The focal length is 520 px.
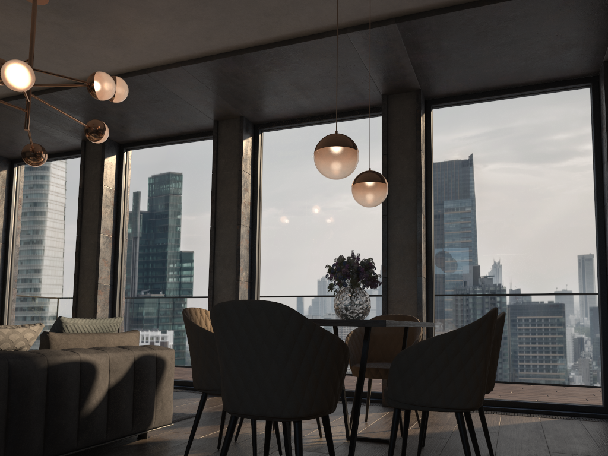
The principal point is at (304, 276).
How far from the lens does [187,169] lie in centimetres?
629

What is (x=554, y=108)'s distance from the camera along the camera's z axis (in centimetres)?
483

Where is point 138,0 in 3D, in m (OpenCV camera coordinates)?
(-1.20, -1.99, 3.78)

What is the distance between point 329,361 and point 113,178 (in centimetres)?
536

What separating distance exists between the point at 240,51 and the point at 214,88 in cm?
74

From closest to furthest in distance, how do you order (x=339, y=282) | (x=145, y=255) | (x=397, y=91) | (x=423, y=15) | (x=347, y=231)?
1. (x=339, y=282)
2. (x=423, y=15)
3. (x=397, y=91)
4. (x=347, y=231)
5. (x=145, y=255)

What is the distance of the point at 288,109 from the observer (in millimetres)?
5537

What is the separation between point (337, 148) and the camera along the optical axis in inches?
105

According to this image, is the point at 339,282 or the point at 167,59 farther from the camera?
the point at 167,59

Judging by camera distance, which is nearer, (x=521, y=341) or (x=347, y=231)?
(x=521, y=341)

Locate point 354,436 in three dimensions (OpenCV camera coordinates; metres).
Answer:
(0.23, 0.75, 2.45)

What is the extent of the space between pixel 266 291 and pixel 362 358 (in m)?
3.36

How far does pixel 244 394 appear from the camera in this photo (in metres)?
2.00

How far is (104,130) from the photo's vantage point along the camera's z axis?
4.29 metres

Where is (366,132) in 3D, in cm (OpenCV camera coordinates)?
(65, -151, 549)

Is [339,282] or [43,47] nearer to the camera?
[339,282]

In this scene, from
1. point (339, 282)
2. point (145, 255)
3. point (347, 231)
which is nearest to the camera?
point (339, 282)

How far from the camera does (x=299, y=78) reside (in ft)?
15.9

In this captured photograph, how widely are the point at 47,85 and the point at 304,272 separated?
2953 millimetres

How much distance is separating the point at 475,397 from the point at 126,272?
520cm

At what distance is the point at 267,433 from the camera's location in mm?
2363

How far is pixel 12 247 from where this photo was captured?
7.26 metres

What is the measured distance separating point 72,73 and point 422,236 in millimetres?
3614
